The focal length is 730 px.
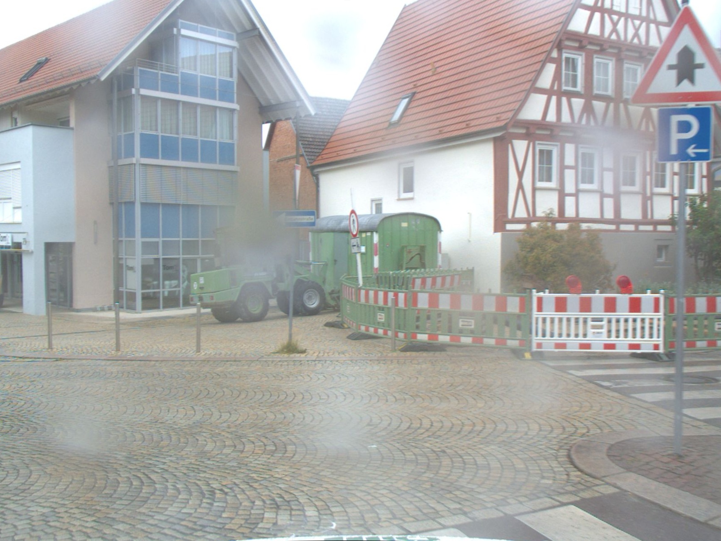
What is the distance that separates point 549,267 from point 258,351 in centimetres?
916

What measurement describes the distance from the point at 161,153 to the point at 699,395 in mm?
26068

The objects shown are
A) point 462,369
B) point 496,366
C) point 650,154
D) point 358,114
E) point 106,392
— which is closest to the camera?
point 106,392

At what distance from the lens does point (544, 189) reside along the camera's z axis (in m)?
21.6

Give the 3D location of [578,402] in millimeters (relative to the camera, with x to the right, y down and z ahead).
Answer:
(2548, 1473, 8573)

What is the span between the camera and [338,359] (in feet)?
40.7

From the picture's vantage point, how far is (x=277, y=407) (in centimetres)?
861

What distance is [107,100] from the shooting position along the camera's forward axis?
102 feet

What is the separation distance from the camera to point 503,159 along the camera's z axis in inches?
823

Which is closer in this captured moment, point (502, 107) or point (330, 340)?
point (330, 340)

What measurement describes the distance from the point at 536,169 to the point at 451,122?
339 centimetres

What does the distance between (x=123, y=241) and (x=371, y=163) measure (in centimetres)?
1176

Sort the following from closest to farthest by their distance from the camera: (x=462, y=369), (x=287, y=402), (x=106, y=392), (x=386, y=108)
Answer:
(x=287, y=402), (x=106, y=392), (x=462, y=369), (x=386, y=108)

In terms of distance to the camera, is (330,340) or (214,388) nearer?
(214,388)

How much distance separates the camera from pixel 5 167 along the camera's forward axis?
31.2 metres

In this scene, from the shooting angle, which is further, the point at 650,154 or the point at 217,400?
the point at 650,154

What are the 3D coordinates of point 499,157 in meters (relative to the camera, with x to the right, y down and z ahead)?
(4.00, -3.11, 20.97)

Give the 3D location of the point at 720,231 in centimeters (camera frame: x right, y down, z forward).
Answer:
(1048, -108, 2145)

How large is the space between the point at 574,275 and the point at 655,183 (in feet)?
22.3

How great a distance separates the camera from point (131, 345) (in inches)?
600

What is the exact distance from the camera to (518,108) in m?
20.5

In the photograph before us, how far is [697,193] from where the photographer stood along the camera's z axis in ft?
82.3

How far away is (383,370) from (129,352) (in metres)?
5.45
